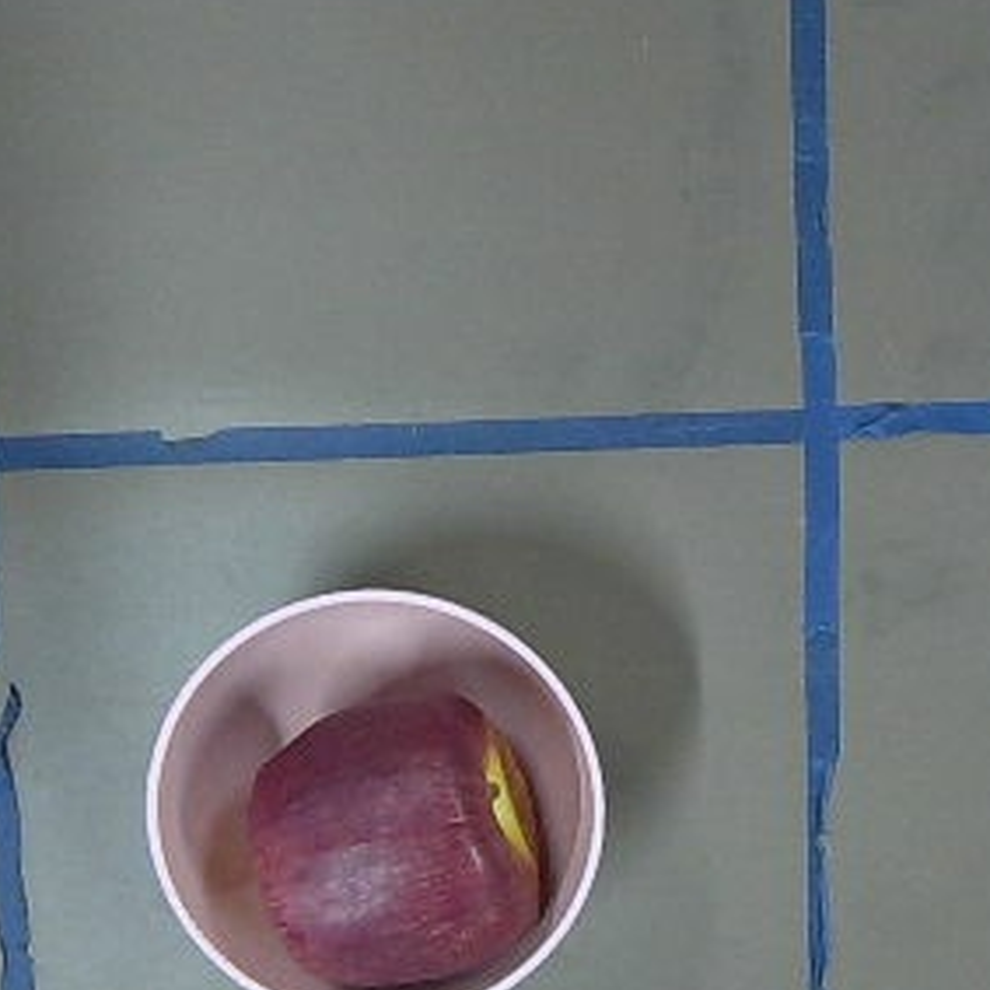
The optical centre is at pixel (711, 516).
What is the 3D position of the apple relative to the camera, given as x, y, z in cm with axes x right, y down, z forward?
(-8.1, 8.5, 42.0)

